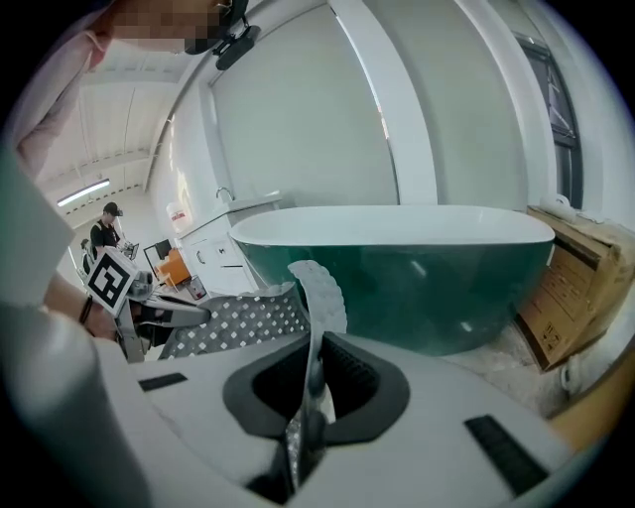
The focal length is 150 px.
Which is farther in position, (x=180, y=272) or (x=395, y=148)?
(x=180, y=272)

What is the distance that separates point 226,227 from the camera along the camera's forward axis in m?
0.775

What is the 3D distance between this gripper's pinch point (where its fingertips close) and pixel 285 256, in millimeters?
250

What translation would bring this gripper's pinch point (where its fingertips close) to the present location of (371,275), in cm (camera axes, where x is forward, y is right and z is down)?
(19.7, 12.0, -1.6)

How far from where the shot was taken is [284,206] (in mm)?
1313

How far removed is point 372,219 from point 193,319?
2.896 feet

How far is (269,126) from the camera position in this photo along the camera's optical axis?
102.3cm

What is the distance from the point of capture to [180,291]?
2.054 metres

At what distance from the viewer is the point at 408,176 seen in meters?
0.710

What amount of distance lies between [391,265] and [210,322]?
1.127ft

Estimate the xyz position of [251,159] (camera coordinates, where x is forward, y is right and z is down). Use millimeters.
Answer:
(1230, -637, -954)

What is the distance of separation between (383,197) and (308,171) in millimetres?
612

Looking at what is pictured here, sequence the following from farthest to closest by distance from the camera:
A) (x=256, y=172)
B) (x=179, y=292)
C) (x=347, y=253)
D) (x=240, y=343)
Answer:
(x=179, y=292) > (x=256, y=172) > (x=347, y=253) > (x=240, y=343)

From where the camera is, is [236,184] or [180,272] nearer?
[236,184]

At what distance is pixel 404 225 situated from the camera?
29.89 inches

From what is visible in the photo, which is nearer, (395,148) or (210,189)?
(395,148)

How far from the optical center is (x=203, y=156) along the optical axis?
4.134 feet

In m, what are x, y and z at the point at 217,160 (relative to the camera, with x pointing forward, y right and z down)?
(1.308, -1.103, -1.082)

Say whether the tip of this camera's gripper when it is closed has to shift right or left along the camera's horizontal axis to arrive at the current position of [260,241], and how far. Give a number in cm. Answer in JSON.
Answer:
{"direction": "left", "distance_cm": 13.2}

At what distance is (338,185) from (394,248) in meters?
0.943

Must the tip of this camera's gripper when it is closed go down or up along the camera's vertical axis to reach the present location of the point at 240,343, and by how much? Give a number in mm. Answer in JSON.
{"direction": "down", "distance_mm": 76}

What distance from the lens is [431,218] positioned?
2.242 feet

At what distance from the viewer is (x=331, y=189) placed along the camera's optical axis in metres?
1.081

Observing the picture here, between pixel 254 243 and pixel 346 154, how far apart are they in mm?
970

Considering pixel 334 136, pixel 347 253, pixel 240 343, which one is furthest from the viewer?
pixel 334 136

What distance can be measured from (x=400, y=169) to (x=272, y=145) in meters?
1.054

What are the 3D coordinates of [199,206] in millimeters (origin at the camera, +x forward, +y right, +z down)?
(1648, -1570, -682)
